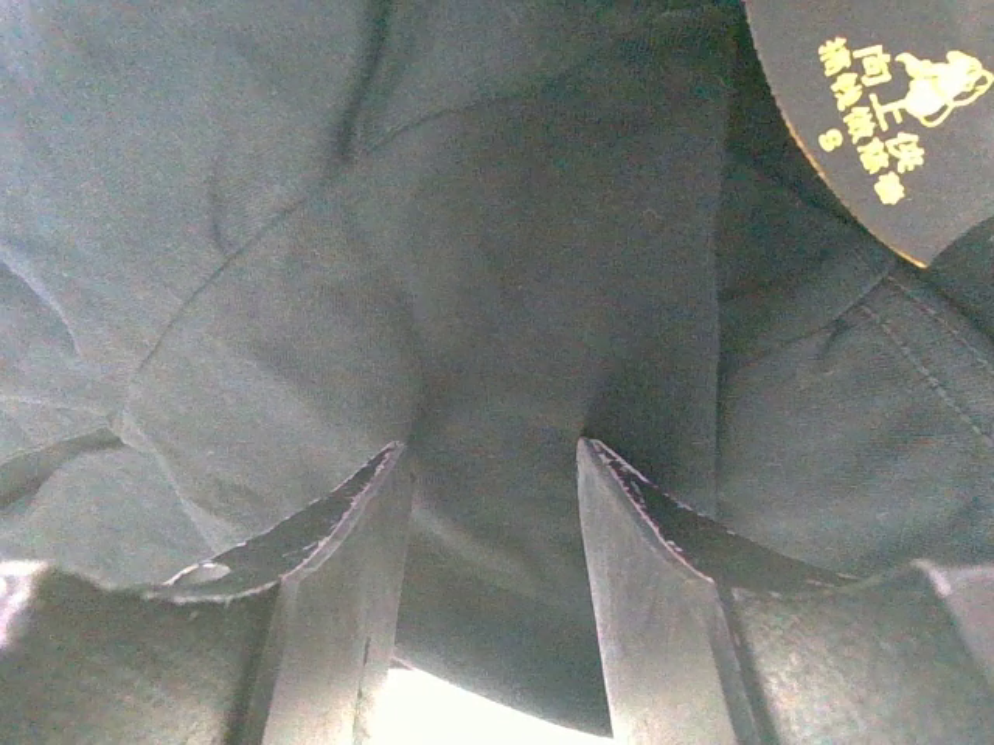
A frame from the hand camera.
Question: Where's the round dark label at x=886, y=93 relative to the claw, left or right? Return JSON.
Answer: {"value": "right"}

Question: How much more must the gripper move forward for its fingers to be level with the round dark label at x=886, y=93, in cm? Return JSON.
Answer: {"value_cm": 0.7}

